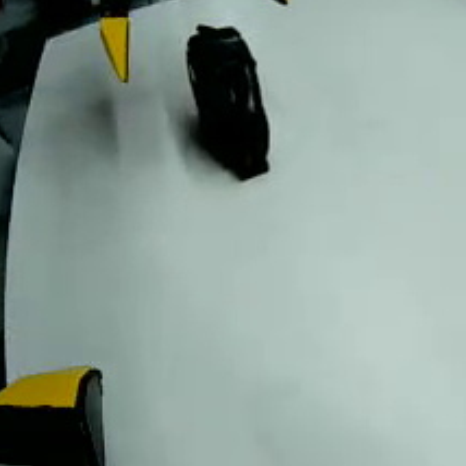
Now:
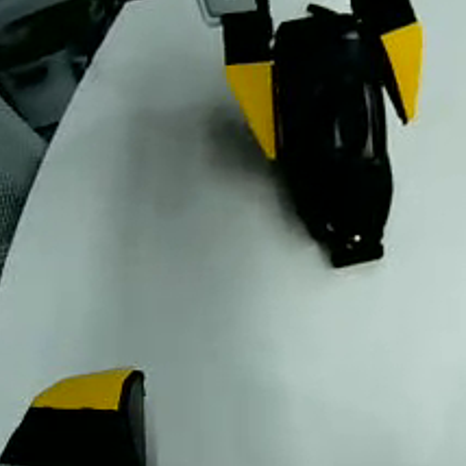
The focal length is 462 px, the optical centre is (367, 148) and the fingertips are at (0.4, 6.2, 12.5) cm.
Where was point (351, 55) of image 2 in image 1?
[240, 49]
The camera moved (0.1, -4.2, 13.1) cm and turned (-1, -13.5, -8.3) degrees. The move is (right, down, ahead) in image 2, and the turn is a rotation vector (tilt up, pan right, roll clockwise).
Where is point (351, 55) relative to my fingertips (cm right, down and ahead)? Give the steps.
Match in image 1: (240, 49)
Lens distortion: too large to triangulate
Depth by eye ~ 18.4 cm
Right of the camera = (x - centre x) * depth / focal length = (351 - 367) * 18.4 / 462 = -0.6 cm
Down from the camera = (y - centre y) * depth / focal length = (55 - 148) * 18.4 / 462 = -3.7 cm
From the fingertips = (right, down, depth) - fingertips = (-0.6, -3.7, 18.4) - (0.4, 6.2, 12.5) = (-1.0, -9.9, 5.9) cm
Would closing now pinch that exact spot? no
